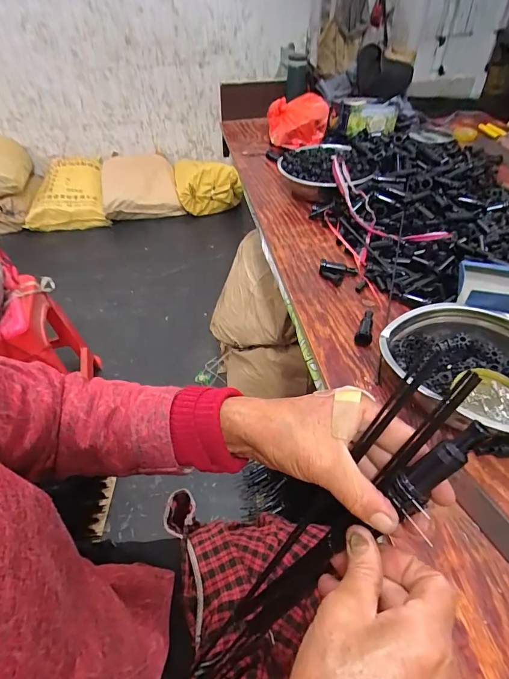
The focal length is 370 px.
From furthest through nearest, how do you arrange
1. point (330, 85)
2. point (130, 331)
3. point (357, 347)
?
point (130, 331)
point (330, 85)
point (357, 347)

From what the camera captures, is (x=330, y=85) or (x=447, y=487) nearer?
(x=447, y=487)

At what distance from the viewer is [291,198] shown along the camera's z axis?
914mm

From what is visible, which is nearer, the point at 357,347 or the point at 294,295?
the point at 357,347

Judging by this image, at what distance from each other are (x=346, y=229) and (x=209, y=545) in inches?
24.32

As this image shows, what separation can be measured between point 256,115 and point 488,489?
1.523 meters

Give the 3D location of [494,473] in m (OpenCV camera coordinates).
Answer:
(0.263, 0.147, 0.409)

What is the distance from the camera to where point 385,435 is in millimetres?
261

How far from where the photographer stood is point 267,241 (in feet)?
2.586

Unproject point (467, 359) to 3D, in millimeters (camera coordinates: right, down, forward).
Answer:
(290, 27, 507)

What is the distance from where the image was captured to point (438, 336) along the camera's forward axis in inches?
20.61

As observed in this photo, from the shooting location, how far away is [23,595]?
0.631 feet

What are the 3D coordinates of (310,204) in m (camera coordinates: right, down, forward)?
(0.131, -0.317, 0.875)

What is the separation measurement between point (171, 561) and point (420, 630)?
0.389m

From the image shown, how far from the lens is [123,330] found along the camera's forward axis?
77.81 inches

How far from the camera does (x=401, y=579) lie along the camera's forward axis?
0.242 meters

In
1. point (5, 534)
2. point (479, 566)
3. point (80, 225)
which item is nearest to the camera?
point (5, 534)

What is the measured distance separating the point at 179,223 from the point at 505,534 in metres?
2.732

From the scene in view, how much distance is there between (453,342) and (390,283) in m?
0.161

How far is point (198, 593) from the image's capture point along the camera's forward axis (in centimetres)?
45.9

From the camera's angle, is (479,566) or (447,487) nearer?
(447,487)

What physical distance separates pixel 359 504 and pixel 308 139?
3.654ft

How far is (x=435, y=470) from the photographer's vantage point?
233 mm
